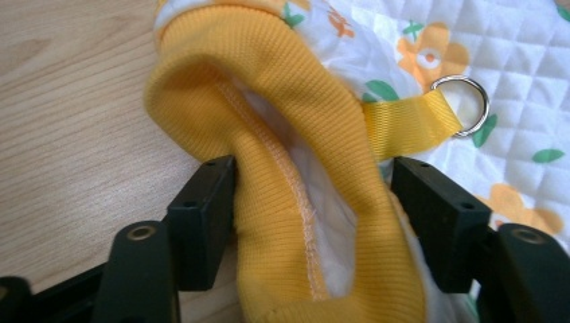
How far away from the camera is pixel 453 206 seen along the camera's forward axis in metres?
0.065

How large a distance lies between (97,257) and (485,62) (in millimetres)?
159

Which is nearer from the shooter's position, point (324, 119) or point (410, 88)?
point (324, 119)

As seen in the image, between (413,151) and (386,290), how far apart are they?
0.149 ft

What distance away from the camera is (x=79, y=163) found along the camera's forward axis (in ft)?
0.355

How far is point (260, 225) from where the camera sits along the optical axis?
0.083 m

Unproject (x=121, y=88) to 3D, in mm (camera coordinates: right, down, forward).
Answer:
(-68, -31, 120)

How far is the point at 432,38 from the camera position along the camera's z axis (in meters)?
0.117

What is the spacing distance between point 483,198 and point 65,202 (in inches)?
5.91

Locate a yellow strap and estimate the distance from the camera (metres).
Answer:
(405,124), 0.088 metres

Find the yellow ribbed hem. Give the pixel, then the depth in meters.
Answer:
(289, 167), 0.087 meters

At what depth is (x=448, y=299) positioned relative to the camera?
7.0 centimetres

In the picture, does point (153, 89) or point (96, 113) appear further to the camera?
point (96, 113)

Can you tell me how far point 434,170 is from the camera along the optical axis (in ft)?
0.268

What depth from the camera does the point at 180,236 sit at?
0.207ft

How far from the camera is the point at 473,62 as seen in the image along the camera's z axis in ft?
0.373

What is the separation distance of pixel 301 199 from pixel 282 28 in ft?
0.154

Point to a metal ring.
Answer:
(461, 102)

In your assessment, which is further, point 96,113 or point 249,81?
point 96,113

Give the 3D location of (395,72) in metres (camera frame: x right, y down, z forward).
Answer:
(0.036, -0.029, 0.095)
